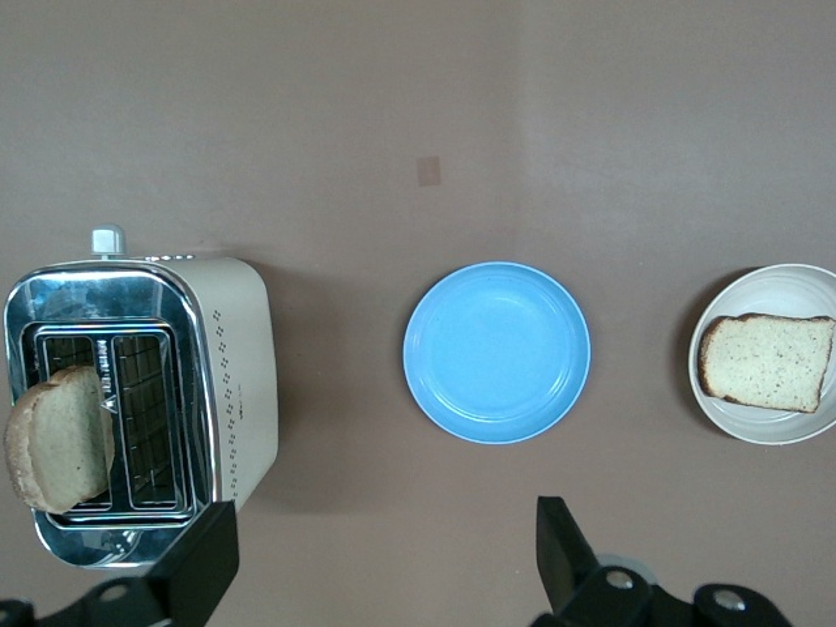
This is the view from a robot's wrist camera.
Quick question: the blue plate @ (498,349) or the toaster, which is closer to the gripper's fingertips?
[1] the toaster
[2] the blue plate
1

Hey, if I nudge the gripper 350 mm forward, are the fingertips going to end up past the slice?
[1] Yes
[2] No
1

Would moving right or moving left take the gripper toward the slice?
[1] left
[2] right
1

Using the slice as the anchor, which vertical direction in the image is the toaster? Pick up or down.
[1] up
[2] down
1

